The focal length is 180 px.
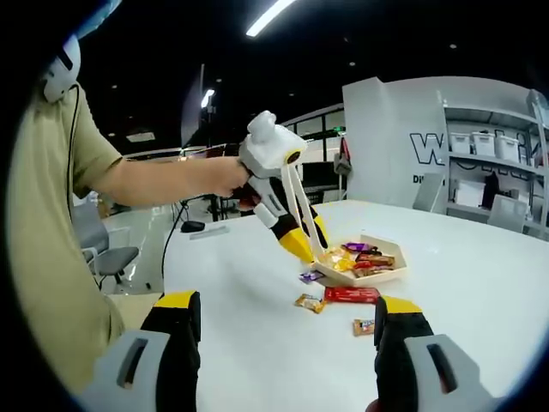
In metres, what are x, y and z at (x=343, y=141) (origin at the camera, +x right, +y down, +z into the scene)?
(0.924, -1.129, 2.546)

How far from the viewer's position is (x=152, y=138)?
3894 mm

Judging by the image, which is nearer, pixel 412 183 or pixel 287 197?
pixel 287 197

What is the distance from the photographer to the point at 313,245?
0.27 m

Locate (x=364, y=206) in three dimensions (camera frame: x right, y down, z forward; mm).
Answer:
(483, -44, 1017)

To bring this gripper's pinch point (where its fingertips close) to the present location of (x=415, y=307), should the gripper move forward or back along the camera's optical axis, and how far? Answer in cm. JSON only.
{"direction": "back", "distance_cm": 5.7}

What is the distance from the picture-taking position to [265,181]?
9.38 inches

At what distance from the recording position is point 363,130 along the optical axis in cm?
242.8

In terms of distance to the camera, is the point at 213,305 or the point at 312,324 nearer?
the point at 312,324

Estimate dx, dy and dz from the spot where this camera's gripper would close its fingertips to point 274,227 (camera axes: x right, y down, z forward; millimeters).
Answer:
(-23, -39, 97)

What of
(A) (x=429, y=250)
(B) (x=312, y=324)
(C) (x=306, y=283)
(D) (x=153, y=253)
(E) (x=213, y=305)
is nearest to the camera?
(B) (x=312, y=324)

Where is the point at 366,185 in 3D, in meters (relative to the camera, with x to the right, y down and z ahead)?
(1.272, -0.431, 2.560)

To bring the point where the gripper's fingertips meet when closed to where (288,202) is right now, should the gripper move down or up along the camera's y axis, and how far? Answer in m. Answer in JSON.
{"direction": "up", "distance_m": 0.071}

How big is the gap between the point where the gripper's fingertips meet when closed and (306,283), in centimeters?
19.2

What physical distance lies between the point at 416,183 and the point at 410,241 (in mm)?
2249

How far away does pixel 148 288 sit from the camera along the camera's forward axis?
49.08 inches

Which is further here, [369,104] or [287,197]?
[369,104]

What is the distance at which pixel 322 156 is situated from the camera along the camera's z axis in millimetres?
3778

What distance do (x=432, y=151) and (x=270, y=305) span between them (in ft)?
9.07

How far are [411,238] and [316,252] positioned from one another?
410 millimetres

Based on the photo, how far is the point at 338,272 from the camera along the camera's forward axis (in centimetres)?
27.7

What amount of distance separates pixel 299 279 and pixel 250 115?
467.0 centimetres

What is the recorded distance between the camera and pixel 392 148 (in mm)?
2189

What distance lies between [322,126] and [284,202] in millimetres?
3991

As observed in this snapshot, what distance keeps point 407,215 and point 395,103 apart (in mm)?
2365

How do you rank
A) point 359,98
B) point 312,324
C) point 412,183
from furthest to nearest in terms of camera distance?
1. point 359,98
2. point 412,183
3. point 312,324

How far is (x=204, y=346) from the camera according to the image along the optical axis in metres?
0.16
